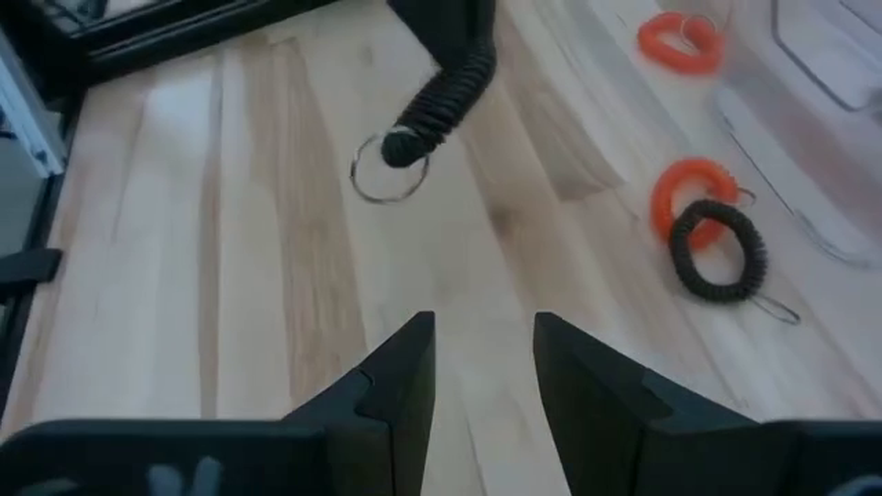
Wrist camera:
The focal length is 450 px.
Someone facing the camera is told to glance toward the black coil near (718,294). With 12 o'clock straight ahead, should they glance nearer 3 o'clock or 9 o'clock?
=> 9 o'clock
After rotating the image 180 degrees, does the black coil near (718,294) appear to the left of the black spring keychain near (438,108)?
=> yes
